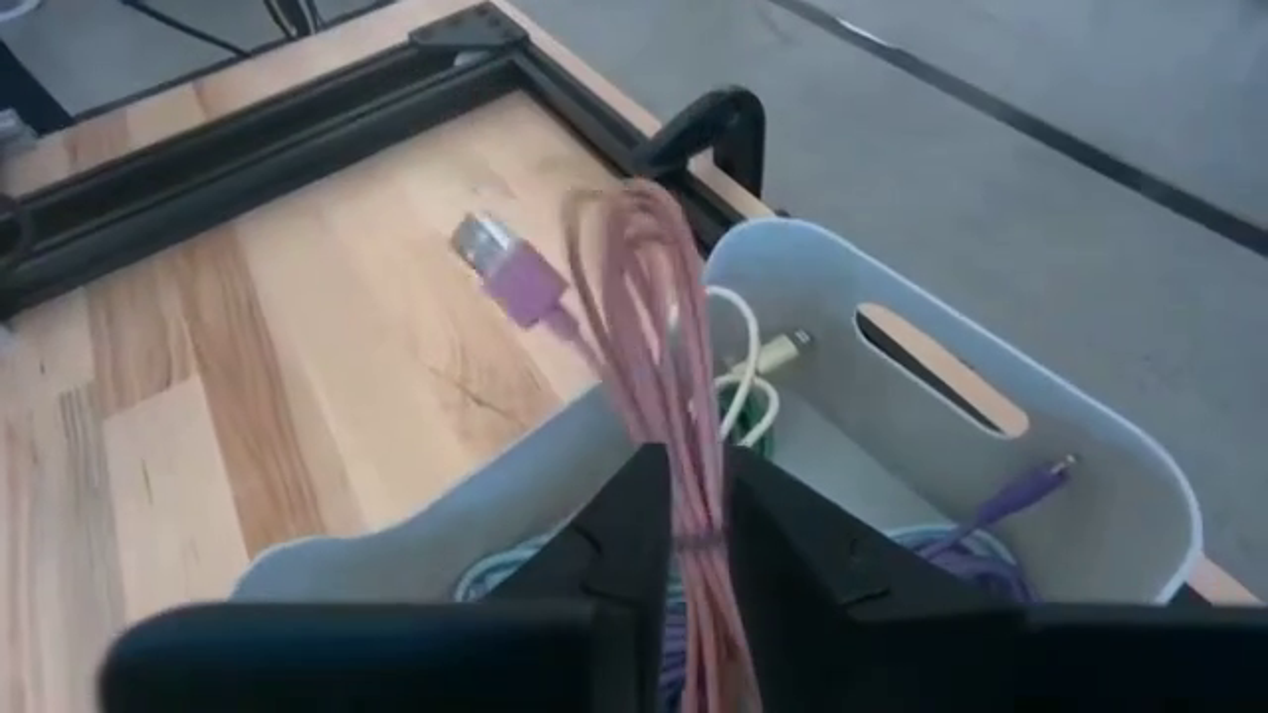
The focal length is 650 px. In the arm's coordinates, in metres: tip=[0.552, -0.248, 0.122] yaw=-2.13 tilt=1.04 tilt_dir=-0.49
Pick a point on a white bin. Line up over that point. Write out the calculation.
White bin: pixel (878, 442)
Spot straight below the gripper: (717, 657)
Gap right in the picture: about 0.062 m
Gap up in the picture: about 0.067 m
Picture right, in the arm's axes = (cos(yaw), sin(yaw)) = (cos(-2.13), sin(-2.13)) = (-0.531, -0.848)
Picture up, in the arm's axes = (-sin(yaw), cos(yaw)) = (0.848, -0.531)
Move = gap right * picture right + gap up * picture up = 0.062 * (-0.531, -0.848) + 0.067 * (0.848, -0.531) = (0.024, -0.088) m
New position = tip + move = (0.552, -0.248) + (0.024, -0.088) = (0.576, -0.336) m
Distance to move = sqrt(0.024^2 + (-0.088)^2) = 0.091 m
Already lined up (within 0.02 m)? 0.091 >= 0.02, so no
